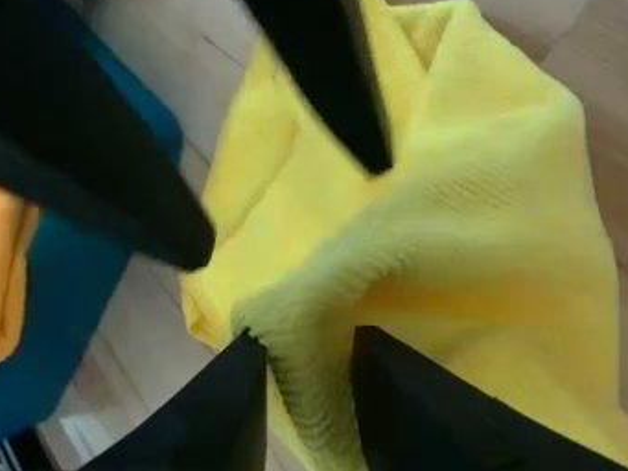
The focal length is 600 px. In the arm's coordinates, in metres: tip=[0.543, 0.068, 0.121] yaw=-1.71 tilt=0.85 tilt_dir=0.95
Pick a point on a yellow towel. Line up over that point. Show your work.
Yellow towel: at (452, 252)
Spot straight below the gripper: (305, 355)
Offset right in the image ~ 0.012 m
Offset up in the image ~ 0.019 m
Image right, in the arm's axes = (cos(yaw), sin(yaw)) = (cos(-1.71), sin(-1.71)) = (-0.139, -0.990)
Image up, in the arm's axes = (-sin(yaw), cos(yaw)) = (0.990, -0.139)
Move = offset right * image right + offset up * image up = 0.012 * (-0.139, -0.990) + 0.019 * (0.990, -0.139) = (0.017, -0.015) m
Target = tip + move = (0.543, 0.068) + (0.017, -0.015) = (0.560, 0.053) m
Length of the move = sqrt(0.017**2 + (-0.015)**2) = 0.023 m
Already lined up (within 0.02 m)? 0.023 >= 0.02, so no
